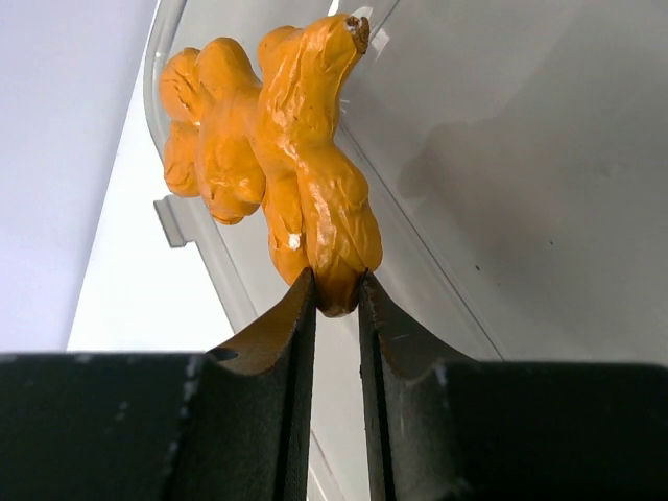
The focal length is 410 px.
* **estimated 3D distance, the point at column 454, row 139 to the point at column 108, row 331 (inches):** 26.5
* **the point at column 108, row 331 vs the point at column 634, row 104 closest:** point at column 634, row 104
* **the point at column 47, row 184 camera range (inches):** 20.1
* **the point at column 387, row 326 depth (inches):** 3.7
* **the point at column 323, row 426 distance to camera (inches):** 11.7
